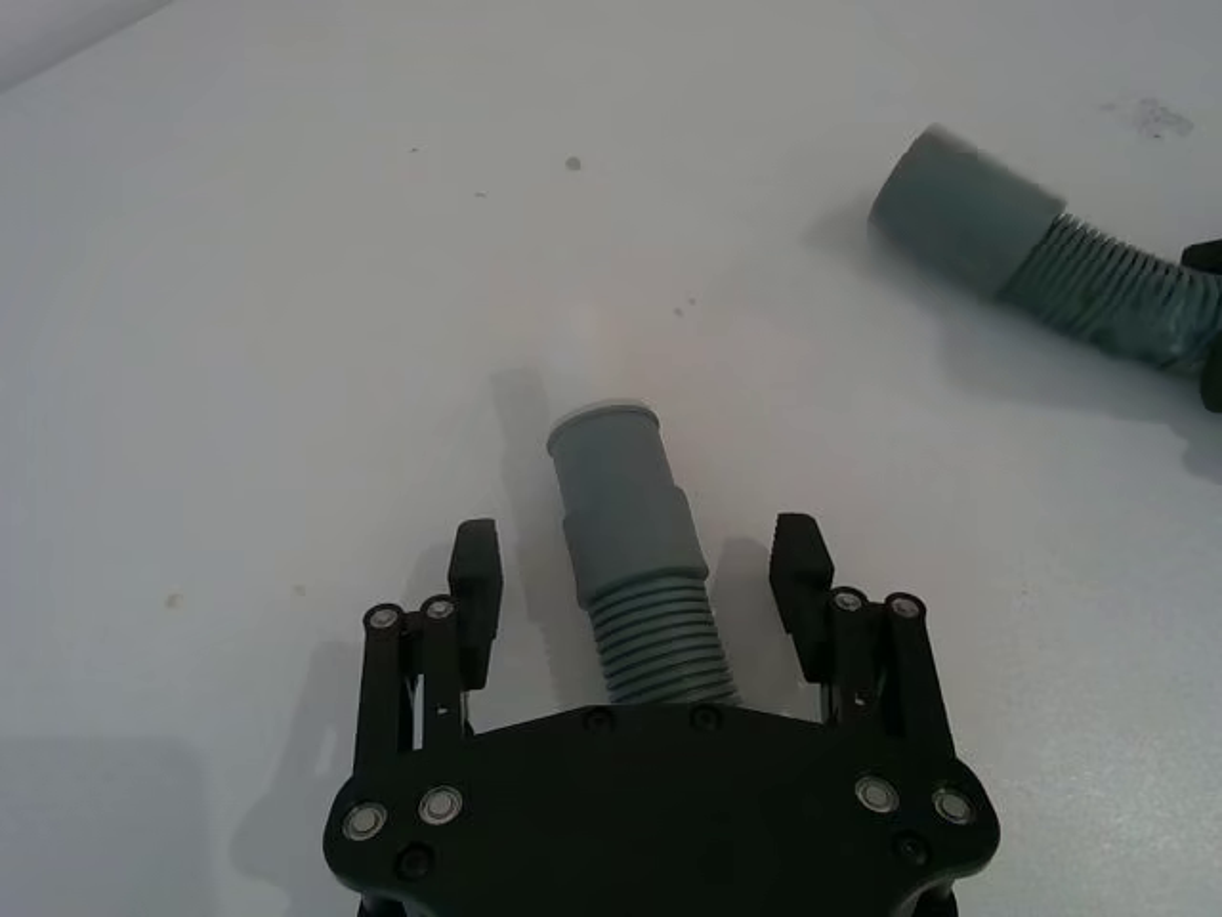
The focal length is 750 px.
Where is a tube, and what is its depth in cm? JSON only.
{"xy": [650, 631], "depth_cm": 12.7}
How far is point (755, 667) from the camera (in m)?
0.131
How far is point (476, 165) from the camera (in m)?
0.181
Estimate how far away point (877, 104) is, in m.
0.209
